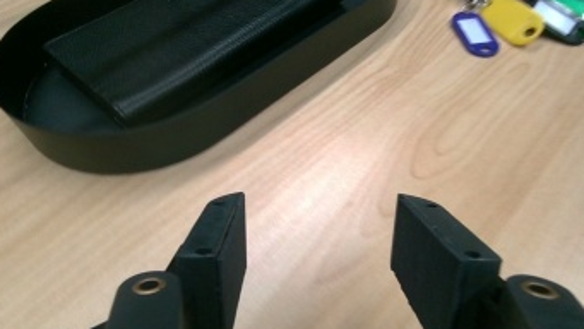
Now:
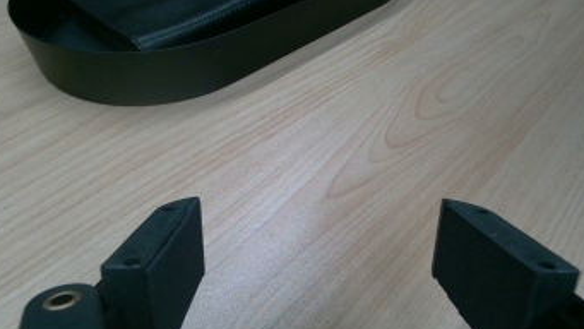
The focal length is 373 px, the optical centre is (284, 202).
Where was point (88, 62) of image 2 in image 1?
[70, 141]
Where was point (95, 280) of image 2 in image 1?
out of view
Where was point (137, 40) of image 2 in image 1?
[119, 106]
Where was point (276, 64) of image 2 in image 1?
[266, 113]
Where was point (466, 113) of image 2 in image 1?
[465, 169]
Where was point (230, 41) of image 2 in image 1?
[214, 106]
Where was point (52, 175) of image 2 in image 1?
[43, 265]
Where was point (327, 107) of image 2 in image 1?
[319, 167]
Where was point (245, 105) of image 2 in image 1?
[234, 169]
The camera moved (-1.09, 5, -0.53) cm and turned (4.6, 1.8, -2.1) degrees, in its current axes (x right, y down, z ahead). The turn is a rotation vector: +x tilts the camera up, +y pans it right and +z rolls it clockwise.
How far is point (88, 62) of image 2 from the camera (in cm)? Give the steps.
Match in image 1: (70, 141)
Lens distortion: small
Without the rotation = (70, 141) rotated by (-4.6, -1.8, 2.1) degrees = (58, 163)
Shift in y = 163 - 62 = 101 px
Pixels from centre = 163 - 202 = -39 px
Depth = (focal length · move down - pixels from centre · move ahead) / shift = (373 · 5 - (-39) · (-0.53)) / 101 = (1865 - 20.67) / 101 = 1844.33 / 101 = 18.3 cm
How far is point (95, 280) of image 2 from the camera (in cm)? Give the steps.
Match in image 1: out of view, so can't triangulate
Depth ≈ 13.6 cm
